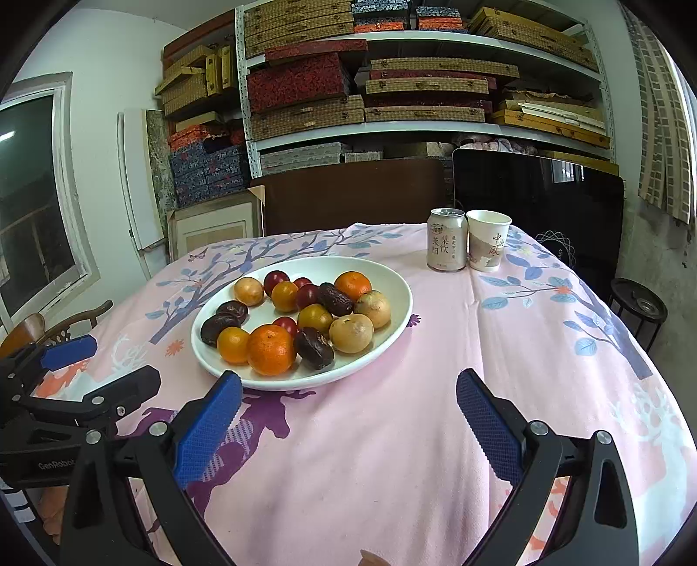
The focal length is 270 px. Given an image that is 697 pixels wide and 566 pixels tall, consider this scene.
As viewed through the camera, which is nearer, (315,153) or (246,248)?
(246,248)

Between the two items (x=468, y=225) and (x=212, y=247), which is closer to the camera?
(x=468, y=225)

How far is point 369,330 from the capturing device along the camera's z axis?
24.4cm

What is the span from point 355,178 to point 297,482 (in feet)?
3.729

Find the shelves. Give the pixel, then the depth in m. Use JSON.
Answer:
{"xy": [414, 126], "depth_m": 0.961}

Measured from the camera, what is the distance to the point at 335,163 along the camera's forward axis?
1124 mm

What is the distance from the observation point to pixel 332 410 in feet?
0.680

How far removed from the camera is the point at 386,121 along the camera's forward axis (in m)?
0.964

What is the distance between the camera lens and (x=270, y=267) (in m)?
0.397

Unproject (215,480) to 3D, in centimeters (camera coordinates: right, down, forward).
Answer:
(-10.2, 13.9, 14.9)

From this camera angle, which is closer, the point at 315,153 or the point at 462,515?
the point at 462,515

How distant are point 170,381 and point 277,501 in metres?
0.189

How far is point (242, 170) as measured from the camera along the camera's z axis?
3.974 feet

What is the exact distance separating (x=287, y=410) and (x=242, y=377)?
5.8cm

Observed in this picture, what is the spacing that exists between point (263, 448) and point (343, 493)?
0.237 ft

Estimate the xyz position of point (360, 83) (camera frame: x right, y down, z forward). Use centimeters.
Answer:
(4.9, -108.8, 104.6)

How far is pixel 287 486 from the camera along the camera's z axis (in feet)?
0.488

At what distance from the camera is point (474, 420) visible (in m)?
0.092
